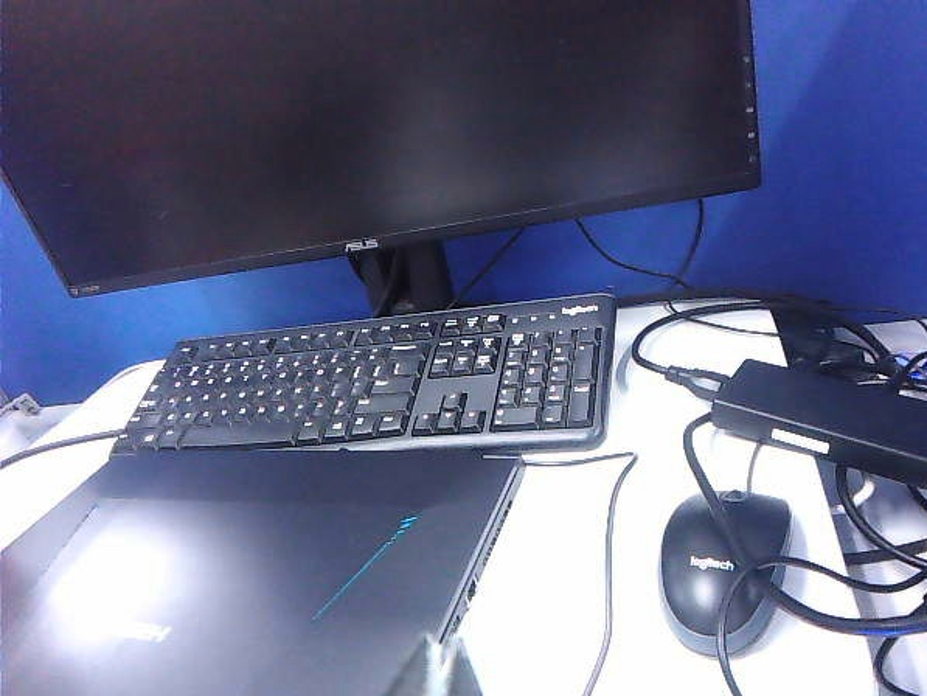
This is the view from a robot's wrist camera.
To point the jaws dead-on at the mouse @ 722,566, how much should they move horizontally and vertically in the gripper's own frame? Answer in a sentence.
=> The gripper should go 10.7 centimetres to the right and 17.0 centimetres down.
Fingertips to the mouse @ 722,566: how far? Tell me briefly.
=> Estimated at 26.6 centimetres.
